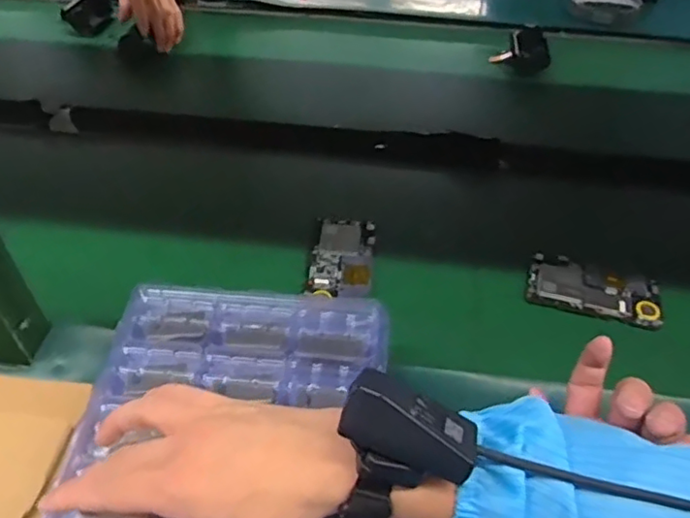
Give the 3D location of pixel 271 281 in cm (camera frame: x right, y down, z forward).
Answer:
(-7.4, 2.3, 61.8)

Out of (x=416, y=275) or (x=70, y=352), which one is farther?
(x=416, y=275)

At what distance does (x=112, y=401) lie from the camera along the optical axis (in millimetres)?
440

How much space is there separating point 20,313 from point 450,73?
68.6cm

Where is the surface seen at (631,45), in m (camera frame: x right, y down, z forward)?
(0.427, -0.319, 0.918)

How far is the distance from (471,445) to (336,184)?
512mm

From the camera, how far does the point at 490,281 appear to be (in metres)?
0.62

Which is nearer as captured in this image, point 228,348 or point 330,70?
point 228,348

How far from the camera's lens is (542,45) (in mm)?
882

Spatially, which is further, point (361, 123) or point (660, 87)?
point (361, 123)

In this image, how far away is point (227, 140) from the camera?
770 mm

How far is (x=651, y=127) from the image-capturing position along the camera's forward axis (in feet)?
2.83

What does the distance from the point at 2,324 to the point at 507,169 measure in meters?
0.55

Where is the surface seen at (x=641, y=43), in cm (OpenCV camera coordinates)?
(44.5, -32.4, 92.5)

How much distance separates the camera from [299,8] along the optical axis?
0.97 m

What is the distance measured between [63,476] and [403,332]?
0.992 ft

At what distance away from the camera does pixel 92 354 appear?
53.7 cm

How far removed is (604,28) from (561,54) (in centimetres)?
11.2

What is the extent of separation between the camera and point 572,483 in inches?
12.16

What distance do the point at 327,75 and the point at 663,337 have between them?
65.0 cm

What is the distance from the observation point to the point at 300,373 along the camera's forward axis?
0.46 metres

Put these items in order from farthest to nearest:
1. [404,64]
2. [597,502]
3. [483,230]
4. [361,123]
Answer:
[361,123] → [404,64] → [483,230] → [597,502]

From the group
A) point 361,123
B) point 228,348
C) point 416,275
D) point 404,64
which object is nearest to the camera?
point 228,348
